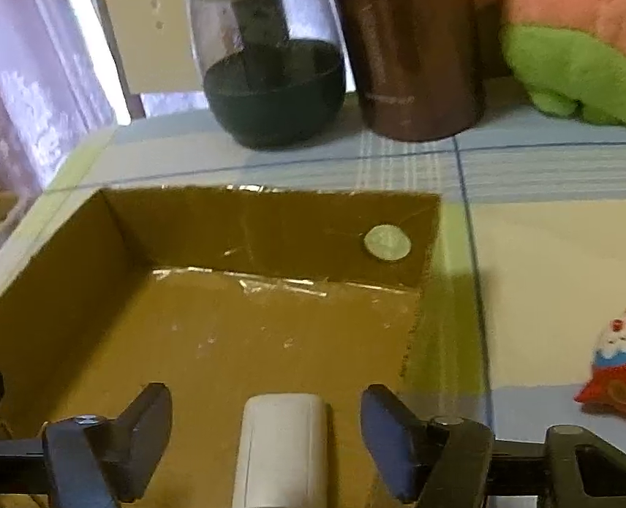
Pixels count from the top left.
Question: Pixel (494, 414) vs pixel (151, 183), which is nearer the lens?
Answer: Pixel (494, 414).

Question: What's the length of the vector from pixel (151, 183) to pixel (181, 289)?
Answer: 15.7 cm.

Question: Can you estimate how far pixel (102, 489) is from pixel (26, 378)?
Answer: 23.8 cm.

